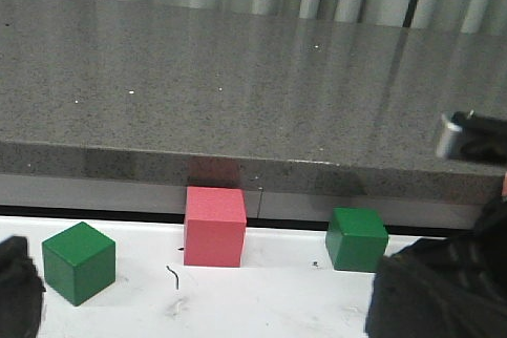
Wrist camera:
need width of the red cube at pixel (216, 218)
0.060 m
Guess how far the red cube at pixel (216, 218) is from the lens.
0.509 m
